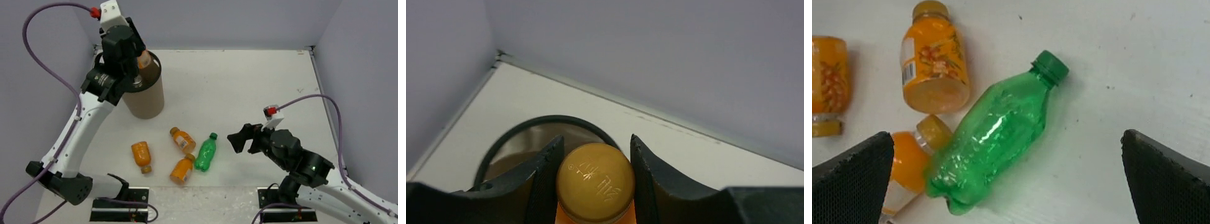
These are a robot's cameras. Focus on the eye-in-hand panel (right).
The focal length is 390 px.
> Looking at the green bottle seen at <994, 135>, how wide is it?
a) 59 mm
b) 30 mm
a
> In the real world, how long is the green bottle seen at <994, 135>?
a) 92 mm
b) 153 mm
b
